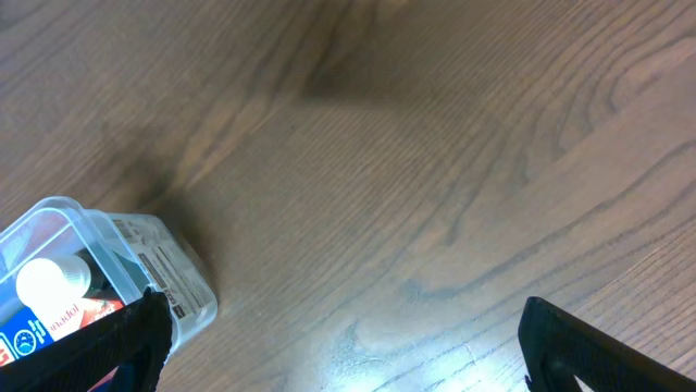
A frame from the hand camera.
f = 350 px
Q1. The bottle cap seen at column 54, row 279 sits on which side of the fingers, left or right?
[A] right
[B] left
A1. B

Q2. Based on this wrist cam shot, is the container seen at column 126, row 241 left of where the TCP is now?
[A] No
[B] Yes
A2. B

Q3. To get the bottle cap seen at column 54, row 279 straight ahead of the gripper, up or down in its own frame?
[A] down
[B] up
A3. A

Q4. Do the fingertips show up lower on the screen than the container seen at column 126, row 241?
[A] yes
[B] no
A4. A

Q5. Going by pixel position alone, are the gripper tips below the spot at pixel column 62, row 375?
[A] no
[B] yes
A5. A

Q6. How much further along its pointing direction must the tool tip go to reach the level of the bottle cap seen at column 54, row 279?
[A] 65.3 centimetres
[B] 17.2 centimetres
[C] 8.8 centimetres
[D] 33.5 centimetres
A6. C

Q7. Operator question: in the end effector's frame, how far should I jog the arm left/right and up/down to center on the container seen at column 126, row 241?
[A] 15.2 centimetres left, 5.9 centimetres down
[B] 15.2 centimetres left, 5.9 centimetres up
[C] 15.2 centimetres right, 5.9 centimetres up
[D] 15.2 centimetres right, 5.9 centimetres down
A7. A

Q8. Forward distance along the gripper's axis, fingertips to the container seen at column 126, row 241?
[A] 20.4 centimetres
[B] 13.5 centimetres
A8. B

